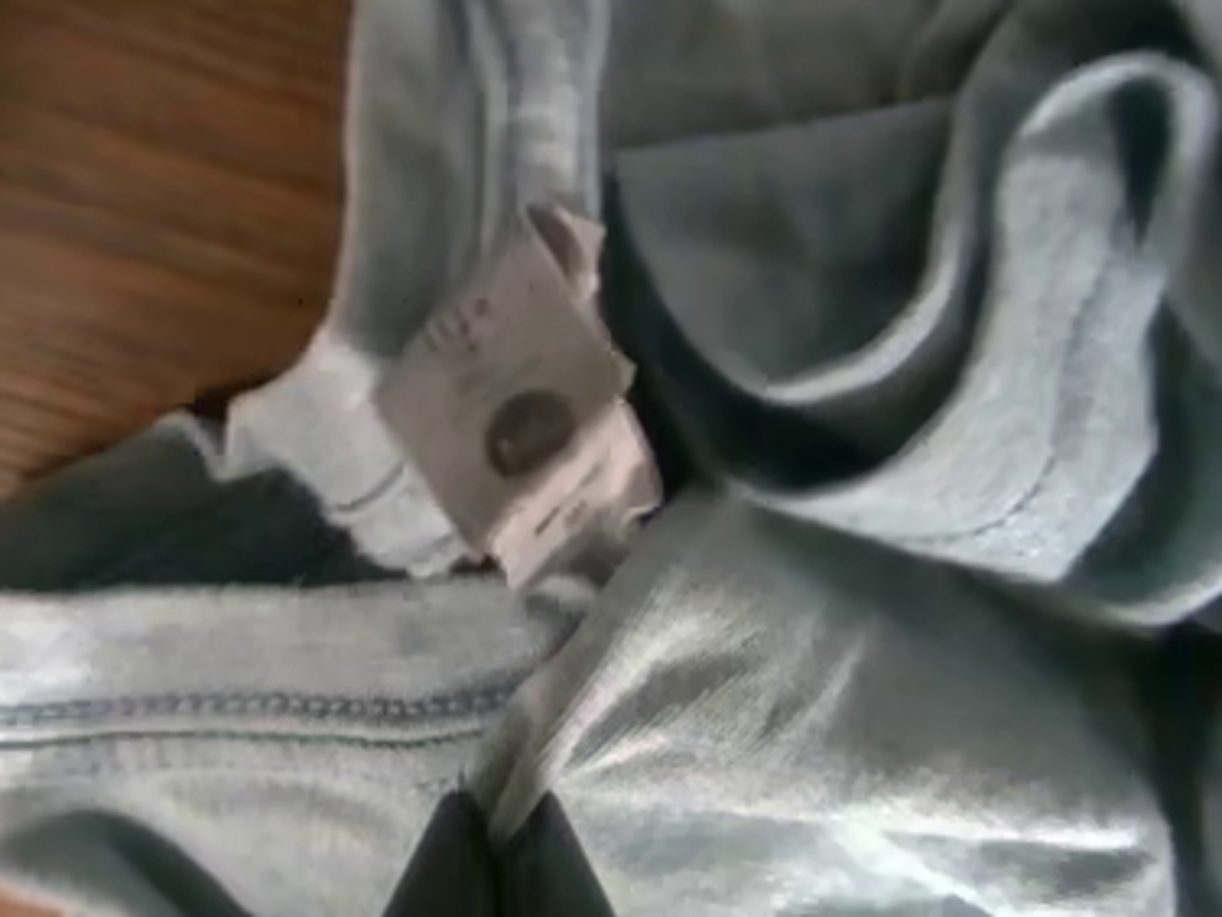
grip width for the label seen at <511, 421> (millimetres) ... 23
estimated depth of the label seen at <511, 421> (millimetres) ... 106
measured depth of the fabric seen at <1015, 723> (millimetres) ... 121
